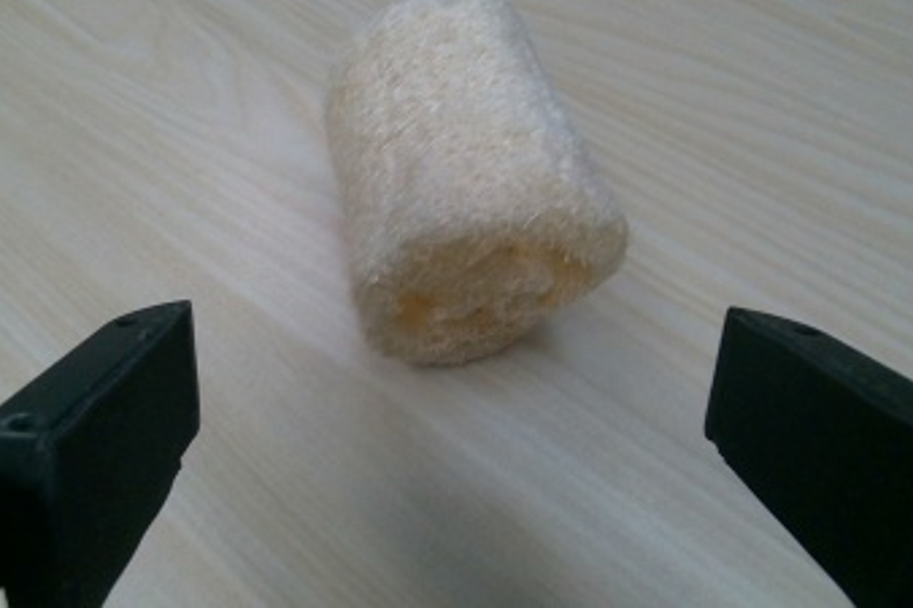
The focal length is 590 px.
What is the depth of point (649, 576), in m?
0.136
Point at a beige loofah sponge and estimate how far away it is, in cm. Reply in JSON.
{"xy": [487, 231], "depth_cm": 11.2}
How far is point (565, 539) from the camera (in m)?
0.140
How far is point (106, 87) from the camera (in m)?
0.209
